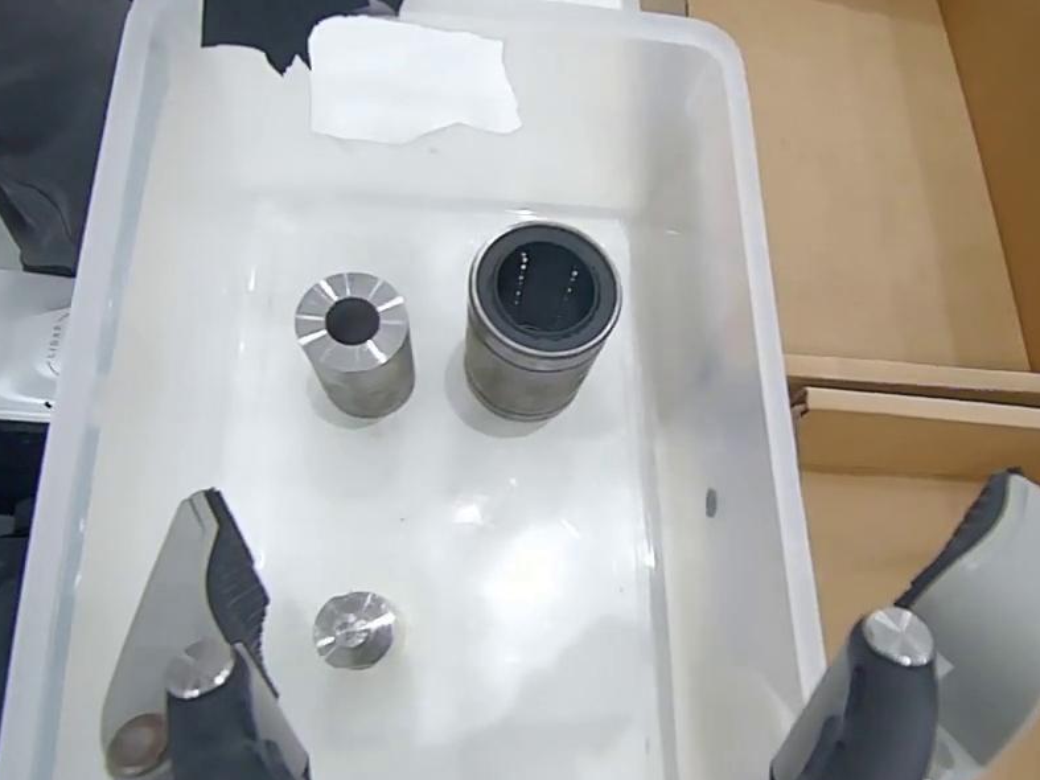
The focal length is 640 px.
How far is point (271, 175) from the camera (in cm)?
26.9
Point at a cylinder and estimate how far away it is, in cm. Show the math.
Position in the image: (350, 323)
Opposite edges: (306, 354), (409, 337)
Apparent span = √((409 − 306)² + (354 − 337)²) = 104 px
Physical span ≈ 3.4 cm
Distance from the camera = focal length × physical span ÷ apparent span = 640 × 3.4 ÷ 104 = 20.9 cm
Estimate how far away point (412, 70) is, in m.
0.224
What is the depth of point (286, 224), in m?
0.277
